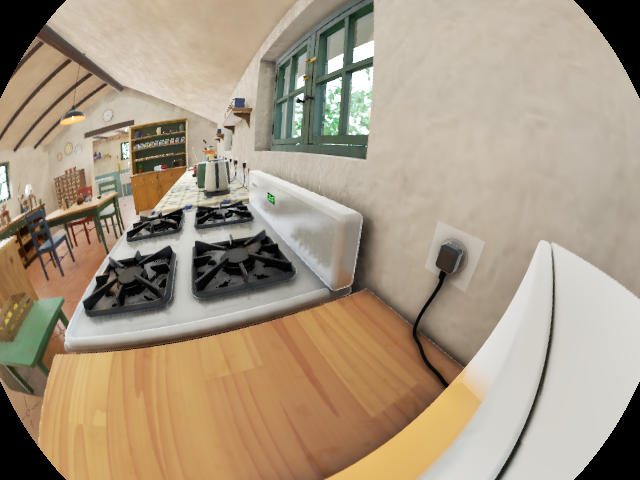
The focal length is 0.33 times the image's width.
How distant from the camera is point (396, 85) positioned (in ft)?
0.89

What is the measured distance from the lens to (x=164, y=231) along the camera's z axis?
23.19 inches

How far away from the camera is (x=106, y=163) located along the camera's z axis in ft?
14.36

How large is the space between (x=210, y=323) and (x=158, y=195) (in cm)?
479.7

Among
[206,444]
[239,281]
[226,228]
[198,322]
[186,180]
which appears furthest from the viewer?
[186,180]

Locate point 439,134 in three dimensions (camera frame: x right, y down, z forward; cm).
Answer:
(16.7, -14.7, 23.6)

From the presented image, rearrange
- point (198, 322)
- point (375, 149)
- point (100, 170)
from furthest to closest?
1. point (100, 170)
2. point (375, 149)
3. point (198, 322)

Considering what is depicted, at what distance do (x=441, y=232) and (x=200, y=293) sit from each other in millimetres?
426

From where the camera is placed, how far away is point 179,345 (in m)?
0.25

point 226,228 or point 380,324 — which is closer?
point 380,324

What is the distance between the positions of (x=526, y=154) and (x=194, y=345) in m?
0.51

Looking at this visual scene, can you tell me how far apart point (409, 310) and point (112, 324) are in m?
0.56

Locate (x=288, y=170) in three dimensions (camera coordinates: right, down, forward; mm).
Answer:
(-110, -243, 706)

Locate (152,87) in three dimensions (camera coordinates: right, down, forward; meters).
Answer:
(-3.025, -2.754, 2.214)

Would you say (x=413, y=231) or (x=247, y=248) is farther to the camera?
(x=247, y=248)

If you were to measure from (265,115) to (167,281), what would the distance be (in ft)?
3.47

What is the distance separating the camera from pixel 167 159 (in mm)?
3719

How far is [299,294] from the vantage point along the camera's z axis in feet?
1.32

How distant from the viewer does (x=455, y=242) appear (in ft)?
0.82

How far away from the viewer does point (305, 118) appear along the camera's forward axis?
0.74 meters

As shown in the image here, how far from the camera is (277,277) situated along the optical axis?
424 millimetres

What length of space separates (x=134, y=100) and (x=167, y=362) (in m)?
5.72

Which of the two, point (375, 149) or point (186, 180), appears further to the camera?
point (186, 180)
